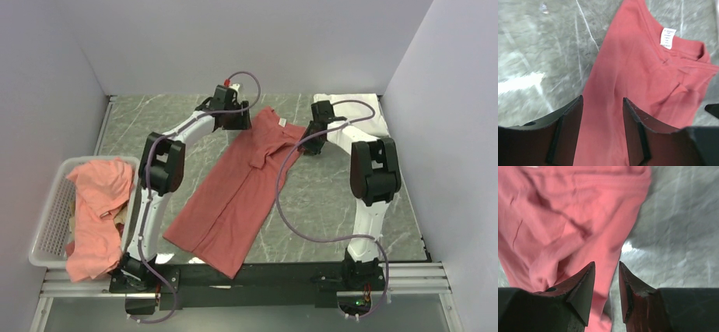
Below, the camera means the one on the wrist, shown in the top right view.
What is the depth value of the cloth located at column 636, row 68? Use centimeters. 23.0 centimeters
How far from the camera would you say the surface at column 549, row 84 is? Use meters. 0.185 meters
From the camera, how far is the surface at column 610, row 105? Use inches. 8.3 inches
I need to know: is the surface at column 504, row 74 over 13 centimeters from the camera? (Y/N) Y
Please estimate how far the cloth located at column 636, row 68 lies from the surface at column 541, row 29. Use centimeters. 15.3 centimeters
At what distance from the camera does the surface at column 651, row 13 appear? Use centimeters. 23.2 centimeters
